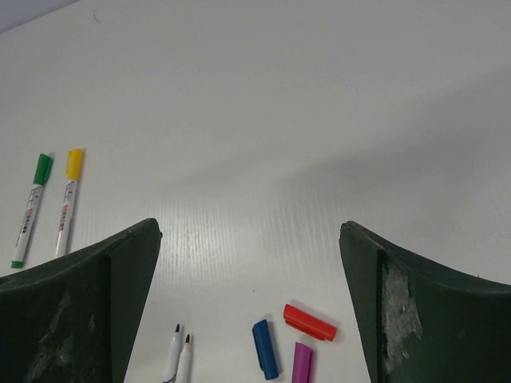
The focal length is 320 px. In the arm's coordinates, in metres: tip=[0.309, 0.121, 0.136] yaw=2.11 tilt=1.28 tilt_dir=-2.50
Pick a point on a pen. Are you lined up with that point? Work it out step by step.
Pen: at (45, 163)
Spot straight below the gripper: (306, 263)
Offset right in the picture ≈ -0.317 m
Offset up in the picture ≈ 0.134 m
Picture right, in the arm's axes = (cos(yaw), sin(yaw)) = (cos(2.11), sin(2.11)) = (-0.513, 0.858)
Picture up, in the arm's axes = (-sin(yaw), cos(yaw)) = (-0.858, -0.513)
Move = offset right · picture right + offset up · picture up = -0.317 · (-0.513, 0.858) + 0.134 · (-0.858, -0.513) = (0.048, -0.341) m
New position = tip + move = (0.309, 0.121) + (0.048, -0.341) = (0.357, -0.220) m
Length of the move = √(0.048² + (-0.341)²) = 0.344 m
Lined up (within 0.02 m)? 0.344 ≥ 0.02, so no
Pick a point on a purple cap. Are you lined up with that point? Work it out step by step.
Purple cap: at (304, 354)
Spot straight below the gripper: (306, 263)
Offset right in the picture ≈ -0.003 m
Offset up in the picture ≈ -0.068 m
Picture right, in the arm's axes = (cos(yaw), sin(yaw)) = (cos(2.11), sin(2.11)) = (-0.513, 0.858)
Picture up, in the arm's axes = (-sin(yaw), cos(yaw)) = (-0.858, -0.513)
Move = offset right · picture right + offset up · picture up = -0.003 · (-0.513, 0.858) + (-0.068) · (-0.858, -0.513) = (0.060, 0.032) m
New position = tip + move = (0.309, 0.121) + (0.060, 0.032) = (0.369, 0.153) m
Length of the move = √(0.060² + 0.032²) = 0.068 m
Lined up (within 0.02 m)? 0.068 ≥ 0.02, so no
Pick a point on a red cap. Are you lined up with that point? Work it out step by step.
Red cap: at (299, 319)
Spot straight below the gripper: (306, 263)
Offset right in the picture ≈ -0.006 m
Offset up in the picture ≈ -0.043 m
Picture right, in the arm's axes = (cos(yaw), sin(yaw)) = (cos(2.11), sin(2.11)) = (-0.513, 0.858)
Picture up, in the arm's axes = (-sin(yaw), cos(yaw)) = (-0.858, -0.513)
Move = offset right · picture right + offset up · picture up = -0.006 · (-0.513, 0.858) + (-0.043) · (-0.858, -0.513) = (0.040, 0.017) m
New position = tip + move = (0.309, 0.121) + (0.040, 0.017) = (0.349, 0.138) m
Length of the move = √(0.040² + 0.017²) = 0.043 m
Lined up (within 0.02 m)? 0.043 ≥ 0.02, so no
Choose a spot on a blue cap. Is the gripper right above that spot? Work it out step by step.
Blue cap: at (259, 330)
Spot straight below the gripper: (306, 263)
Offset right in the picture ≈ -0.038 m
Offset up in the picture ≈ -0.052 m
Picture right, in the arm's axes = (cos(yaw), sin(yaw)) = (cos(2.11), sin(2.11)) = (-0.513, 0.858)
Picture up, in the arm's axes = (-sin(yaw), cos(yaw)) = (-0.858, -0.513)
Move = offset right · picture right + offset up · picture up = -0.038 · (-0.513, 0.858) + (-0.052) · (-0.858, -0.513) = (0.064, -0.006) m
New position = tip + move = (0.309, 0.121) + (0.064, -0.006) = (0.373, 0.115) m
Length of the move = √(0.064² + (-0.006)²) = 0.064 m
Lined up (within 0.02 m)? 0.064 ≥ 0.02, so no
